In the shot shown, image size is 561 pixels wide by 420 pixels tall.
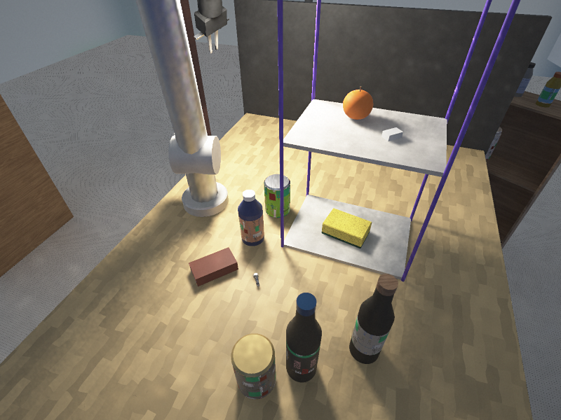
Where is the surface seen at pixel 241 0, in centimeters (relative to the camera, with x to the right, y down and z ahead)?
(-14.0, -75.4, 116.7)

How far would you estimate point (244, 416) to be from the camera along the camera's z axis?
573 millimetres

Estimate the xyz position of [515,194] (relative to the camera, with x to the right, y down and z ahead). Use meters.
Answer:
(1.151, -0.077, 1.594)

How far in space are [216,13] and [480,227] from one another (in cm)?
94.4

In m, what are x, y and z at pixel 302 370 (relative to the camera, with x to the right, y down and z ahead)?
(0.039, 0.286, 0.578)

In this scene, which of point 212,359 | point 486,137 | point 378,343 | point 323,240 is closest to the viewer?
point 378,343

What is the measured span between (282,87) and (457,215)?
26.70 inches

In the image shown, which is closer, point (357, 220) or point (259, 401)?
point (259, 401)

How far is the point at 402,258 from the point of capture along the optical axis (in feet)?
2.70

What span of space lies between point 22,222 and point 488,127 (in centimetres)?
238.3

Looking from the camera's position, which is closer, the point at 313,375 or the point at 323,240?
the point at 313,375

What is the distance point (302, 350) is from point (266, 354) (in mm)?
64

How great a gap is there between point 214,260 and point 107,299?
25.6cm

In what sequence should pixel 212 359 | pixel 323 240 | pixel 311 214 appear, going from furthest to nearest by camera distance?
pixel 311 214
pixel 323 240
pixel 212 359

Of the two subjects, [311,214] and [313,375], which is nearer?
[313,375]

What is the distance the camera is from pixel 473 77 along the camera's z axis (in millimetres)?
1071

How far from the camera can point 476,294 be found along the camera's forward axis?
753mm

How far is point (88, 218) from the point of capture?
2.20 m

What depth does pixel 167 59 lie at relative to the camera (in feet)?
2.19

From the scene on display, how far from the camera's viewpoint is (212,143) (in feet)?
2.77

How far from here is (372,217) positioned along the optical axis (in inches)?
36.82

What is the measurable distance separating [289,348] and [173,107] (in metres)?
0.57

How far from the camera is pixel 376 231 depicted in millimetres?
894
